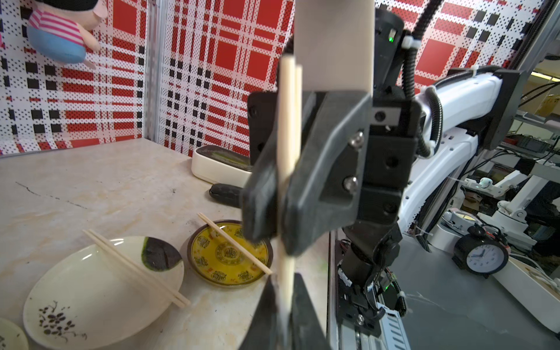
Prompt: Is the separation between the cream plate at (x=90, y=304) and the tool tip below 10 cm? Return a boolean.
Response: False

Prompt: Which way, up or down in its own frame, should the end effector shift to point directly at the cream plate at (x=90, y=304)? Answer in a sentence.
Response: Move the gripper down.

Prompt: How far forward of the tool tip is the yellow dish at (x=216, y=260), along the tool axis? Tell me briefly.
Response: 17.5 cm from the fingertips.

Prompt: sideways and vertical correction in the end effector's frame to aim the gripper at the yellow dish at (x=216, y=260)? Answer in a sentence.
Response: Go 11.3 cm left and 18.9 cm down.

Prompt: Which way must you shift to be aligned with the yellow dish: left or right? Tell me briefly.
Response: Left, that's it.

